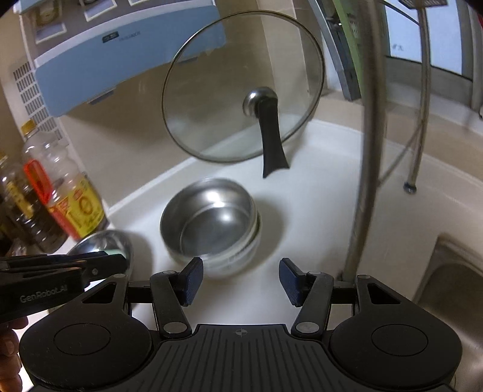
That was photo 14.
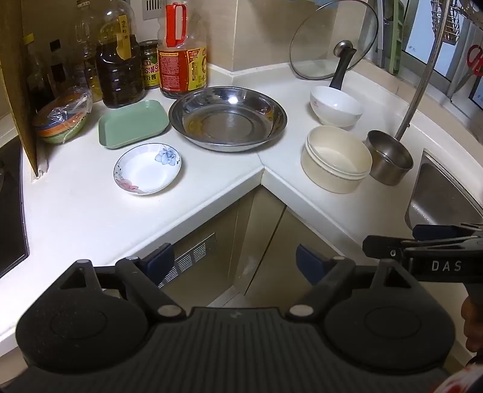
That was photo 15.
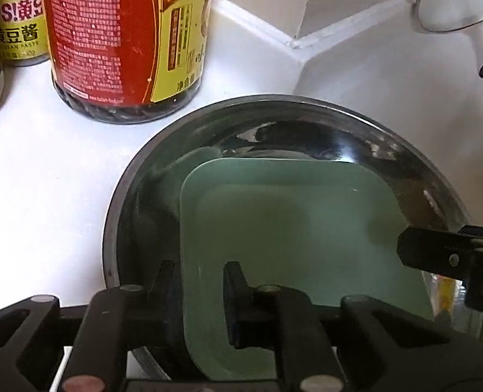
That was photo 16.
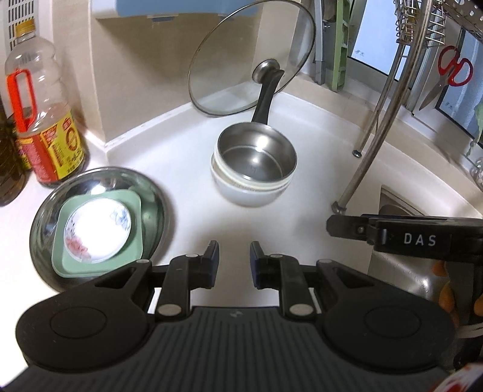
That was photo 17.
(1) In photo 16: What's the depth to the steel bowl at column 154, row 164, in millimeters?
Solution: approximately 216 millimetres
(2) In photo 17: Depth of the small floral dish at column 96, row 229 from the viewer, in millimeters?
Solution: approximately 276 millimetres
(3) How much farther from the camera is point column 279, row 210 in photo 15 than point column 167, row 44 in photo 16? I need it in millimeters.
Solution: 196 millimetres
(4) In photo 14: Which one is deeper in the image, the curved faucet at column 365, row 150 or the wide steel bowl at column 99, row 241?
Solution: the wide steel bowl
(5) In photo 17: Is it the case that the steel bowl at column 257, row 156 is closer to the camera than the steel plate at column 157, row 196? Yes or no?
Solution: no
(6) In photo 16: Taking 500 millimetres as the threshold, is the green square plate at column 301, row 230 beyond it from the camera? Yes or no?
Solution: no
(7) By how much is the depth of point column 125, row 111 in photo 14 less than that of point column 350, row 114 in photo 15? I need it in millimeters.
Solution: 58 millimetres
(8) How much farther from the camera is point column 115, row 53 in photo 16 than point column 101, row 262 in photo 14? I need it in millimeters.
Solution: 68 millimetres
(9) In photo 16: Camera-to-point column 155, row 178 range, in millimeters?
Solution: approximately 214 millimetres
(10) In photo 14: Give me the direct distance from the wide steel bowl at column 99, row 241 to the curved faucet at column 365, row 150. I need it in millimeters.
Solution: approximately 436 millimetres
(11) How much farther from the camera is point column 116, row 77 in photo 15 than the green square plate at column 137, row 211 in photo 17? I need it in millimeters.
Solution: 106 millimetres
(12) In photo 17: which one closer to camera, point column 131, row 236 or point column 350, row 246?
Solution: point column 131, row 236
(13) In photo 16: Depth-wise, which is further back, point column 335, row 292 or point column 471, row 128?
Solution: point column 471, row 128
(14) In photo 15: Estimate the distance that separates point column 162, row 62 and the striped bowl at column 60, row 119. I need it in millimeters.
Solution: approximately 248 millimetres
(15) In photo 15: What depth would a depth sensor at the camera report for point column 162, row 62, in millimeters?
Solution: approximately 419 millimetres
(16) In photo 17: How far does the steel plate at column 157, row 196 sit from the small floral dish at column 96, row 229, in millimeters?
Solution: approximately 106 millimetres
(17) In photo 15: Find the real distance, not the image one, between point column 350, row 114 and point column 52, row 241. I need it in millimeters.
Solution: approximately 568 millimetres
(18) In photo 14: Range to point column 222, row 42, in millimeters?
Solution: approximately 312 millimetres
